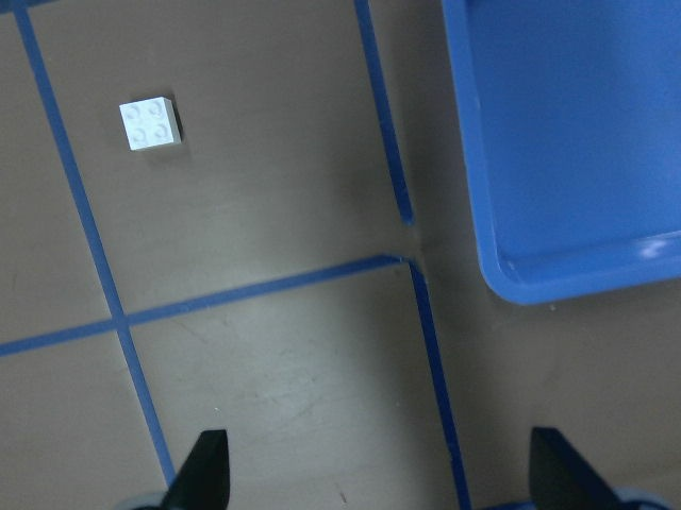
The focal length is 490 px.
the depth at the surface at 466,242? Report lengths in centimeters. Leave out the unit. 39.3
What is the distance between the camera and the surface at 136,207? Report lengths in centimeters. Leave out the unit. 38.1
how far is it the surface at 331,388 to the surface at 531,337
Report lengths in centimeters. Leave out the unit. 17.1
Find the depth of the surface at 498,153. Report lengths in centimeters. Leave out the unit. 38.0
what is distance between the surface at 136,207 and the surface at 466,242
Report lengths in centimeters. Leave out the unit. 25.9
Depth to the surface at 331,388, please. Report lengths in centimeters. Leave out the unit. 41.2
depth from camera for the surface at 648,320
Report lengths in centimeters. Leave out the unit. 40.9
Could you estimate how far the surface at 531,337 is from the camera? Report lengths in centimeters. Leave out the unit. 40.9
